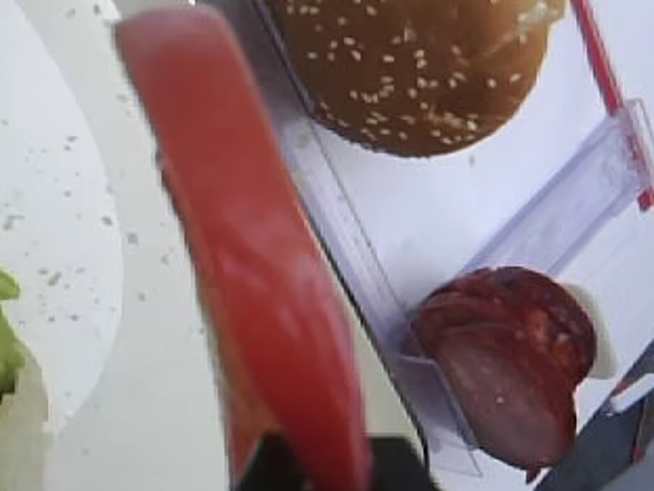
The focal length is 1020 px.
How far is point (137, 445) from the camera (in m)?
0.301
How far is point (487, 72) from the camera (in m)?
0.262
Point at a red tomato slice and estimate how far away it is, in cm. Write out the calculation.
Position in the image: (237, 229)
Edge pixels: (200, 286), (318, 255)
Size in the image = √((318 − 200)² + (286 − 255)²) = 122 px
True size ≈ 1.2 cm
Depth = focal length × true size ÷ size in the image = 1020 × 1.2 ÷ 122 = 10.0 cm
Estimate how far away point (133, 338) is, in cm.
29.7
